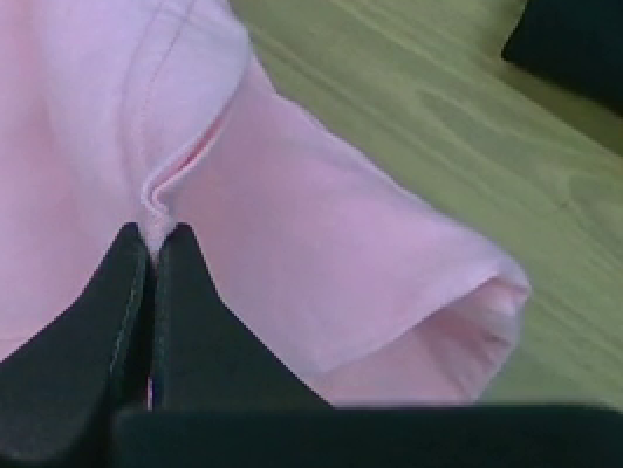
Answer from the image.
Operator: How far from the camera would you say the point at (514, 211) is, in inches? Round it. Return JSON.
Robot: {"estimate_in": 13}
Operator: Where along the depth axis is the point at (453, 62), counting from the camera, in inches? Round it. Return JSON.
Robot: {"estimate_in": 13}
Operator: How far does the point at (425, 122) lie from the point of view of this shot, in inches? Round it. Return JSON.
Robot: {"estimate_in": 13}
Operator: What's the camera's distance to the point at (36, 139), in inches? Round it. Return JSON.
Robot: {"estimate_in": 12}
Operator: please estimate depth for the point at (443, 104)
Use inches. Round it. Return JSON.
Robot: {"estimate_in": 13}
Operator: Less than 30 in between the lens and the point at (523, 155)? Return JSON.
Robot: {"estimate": true}
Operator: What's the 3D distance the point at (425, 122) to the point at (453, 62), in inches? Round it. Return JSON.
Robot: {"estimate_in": 1}
